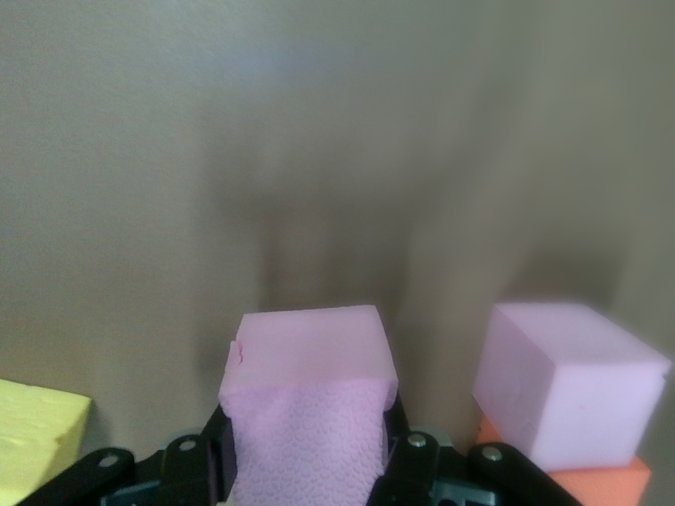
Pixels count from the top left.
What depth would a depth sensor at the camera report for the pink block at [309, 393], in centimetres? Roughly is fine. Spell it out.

Thirteen centimetres.

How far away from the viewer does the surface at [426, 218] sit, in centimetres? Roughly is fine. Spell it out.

Twenty-one centimetres.

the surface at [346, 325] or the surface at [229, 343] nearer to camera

The surface at [346, 325].

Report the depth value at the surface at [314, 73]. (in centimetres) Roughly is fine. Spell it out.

Eighteen centimetres.

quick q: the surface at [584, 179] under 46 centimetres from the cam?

Yes.

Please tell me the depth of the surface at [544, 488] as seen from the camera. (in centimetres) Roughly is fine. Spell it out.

Nine centimetres.

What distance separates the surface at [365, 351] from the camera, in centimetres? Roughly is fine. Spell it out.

Fourteen centimetres.

